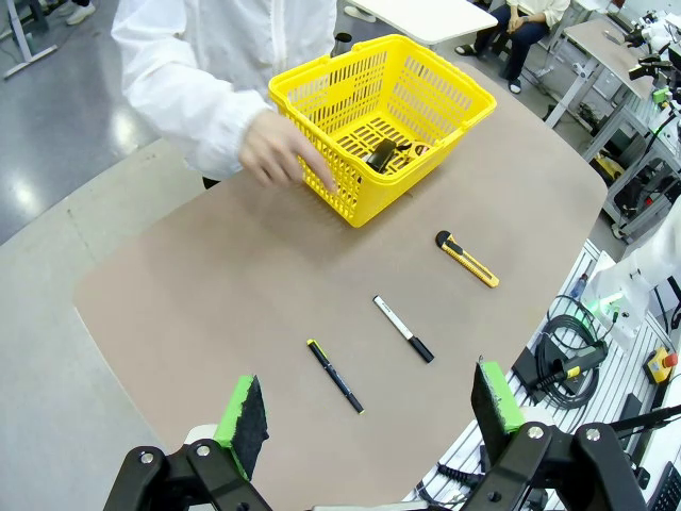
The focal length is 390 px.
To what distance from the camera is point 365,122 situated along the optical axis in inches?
31.43

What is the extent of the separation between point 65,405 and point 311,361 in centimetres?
124.1

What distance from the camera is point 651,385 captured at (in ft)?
2.603

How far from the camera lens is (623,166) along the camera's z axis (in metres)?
2.089

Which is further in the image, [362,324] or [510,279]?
[510,279]

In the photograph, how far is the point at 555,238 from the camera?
76.3cm

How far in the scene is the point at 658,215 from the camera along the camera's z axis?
1.808 meters

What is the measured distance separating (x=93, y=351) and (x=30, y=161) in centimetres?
124.3

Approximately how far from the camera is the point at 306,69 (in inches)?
22.71

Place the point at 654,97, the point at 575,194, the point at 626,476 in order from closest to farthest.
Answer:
the point at 626,476 → the point at 575,194 → the point at 654,97

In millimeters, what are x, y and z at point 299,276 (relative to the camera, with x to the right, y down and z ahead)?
(-64, 25, 618)

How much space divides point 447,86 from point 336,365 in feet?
1.832

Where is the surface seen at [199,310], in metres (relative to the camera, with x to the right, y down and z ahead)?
(-0.215, 0.077, 0.562)

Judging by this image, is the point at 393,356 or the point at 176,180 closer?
the point at 393,356

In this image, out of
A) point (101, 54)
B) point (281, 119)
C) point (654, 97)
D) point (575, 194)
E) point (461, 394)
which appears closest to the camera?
point (281, 119)

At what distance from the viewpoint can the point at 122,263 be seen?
57.0cm

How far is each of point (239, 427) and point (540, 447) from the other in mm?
86

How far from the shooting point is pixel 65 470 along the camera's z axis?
1.026 meters

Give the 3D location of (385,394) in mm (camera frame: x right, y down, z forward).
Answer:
(69, 201, 554)

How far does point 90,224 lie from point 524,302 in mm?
1748

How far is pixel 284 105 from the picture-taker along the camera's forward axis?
0.529 m

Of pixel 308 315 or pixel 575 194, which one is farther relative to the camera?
pixel 575 194

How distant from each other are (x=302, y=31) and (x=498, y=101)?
0.610 meters
